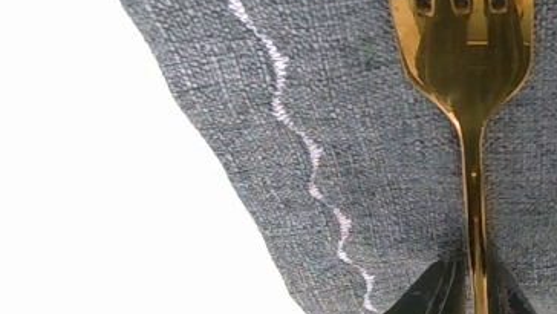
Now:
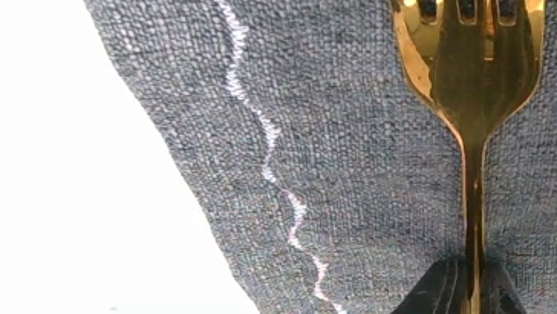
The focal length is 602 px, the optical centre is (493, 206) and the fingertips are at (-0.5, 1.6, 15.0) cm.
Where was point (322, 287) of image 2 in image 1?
[371, 298]
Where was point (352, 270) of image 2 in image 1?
[398, 280]
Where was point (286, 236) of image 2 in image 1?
[335, 250]
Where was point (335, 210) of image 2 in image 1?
[377, 223]
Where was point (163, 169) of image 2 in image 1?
[223, 192]
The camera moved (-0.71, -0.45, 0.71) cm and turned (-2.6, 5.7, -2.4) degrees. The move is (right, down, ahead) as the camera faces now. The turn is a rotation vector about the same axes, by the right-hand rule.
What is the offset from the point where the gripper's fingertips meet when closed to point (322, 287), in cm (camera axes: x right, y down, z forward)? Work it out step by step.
In image 1: (371, 298)
Lens distortion: small
Corrected for the turn = (371, 298) rotated by (2.6, -5.7, 2.4) degrees = (305, 266)
Shift in y = 266 − 287 = -21 px
Pixels from centre = 266 − 206 = 60 px
Depth = (focal length × move down − pixels from centre × move ahead) ÷ shift = (602 × (-0.45) − 60 × 0.71) ÷ (-21) = (-270.9 − 42.6) ÷ (-21) = -313.5 ÷ (-21) = 14.9 cm
Right of the camera = (x − centre x) × depth ÷ focal length = (322 − 493) × 14.9 ÷ 602 = -4.2 cm
Down from the camera = (y − centre y) × depth ÷ focal length = (287 − 206) × 14.9 ÷ 602 = 2.0 cm
From the fingertips = (right, down, depth) − fingertips = (-4.2, 2.0, 14.9) − (-0.5, 1.6, 15.0) = (-3.7, 0.4, -0.1) cm
If I closed now, would that point be between the fingertips? maybe
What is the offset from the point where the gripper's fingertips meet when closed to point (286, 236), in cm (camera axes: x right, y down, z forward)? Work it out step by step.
In image 1: (335, 250)
Lens distortion: small
Corrected for the turn = (335, 250) rotated by (2.6, -5.7, 2.4) degrees = (268, 215)
Shift in y = 215 − 236 = -21 px
Pixels from centre = 215 − 206 = 9 px
Depth = (focal length × move down − pixels from centre × move ahead) ÷ shift = (602 × (-0.45) − 9 × 0.71) ÷ (-21) = (-270.9 − 6.39) ÷ (-21) = -277.29 ÷ (-21) = 13.2 cm
Right of the camera = (x − centre x) × depth ÷ focal length = (286 − 493) × 13.2 ÷ 602 = -4.5 cm
Down from the camera = (y − centre y) × depth ÷ focal length = (236 − 206) × 13.2 ÷ 602 = 0.7 cm
From the fingertips = (right, down, depth) − fingertips = (-4.5, 0.7, 13.2) − (-0.5, 1.6, 15.0) = (-4.0, -0.9, -1.8) cm
If I closed now, would that point be between the fingertips? no
